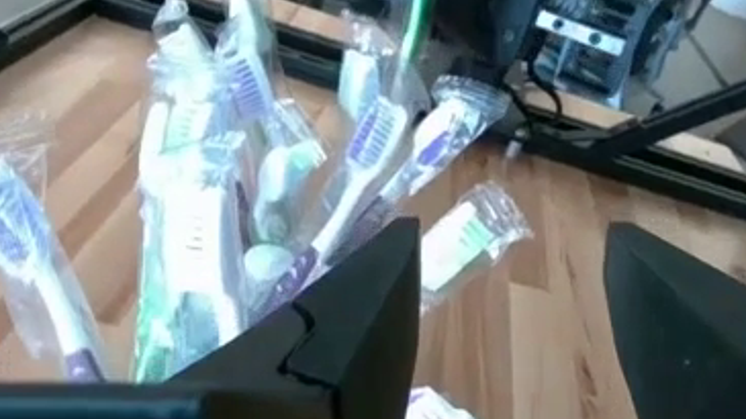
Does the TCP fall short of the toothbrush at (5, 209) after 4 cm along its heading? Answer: yep
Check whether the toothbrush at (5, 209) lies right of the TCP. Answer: nope
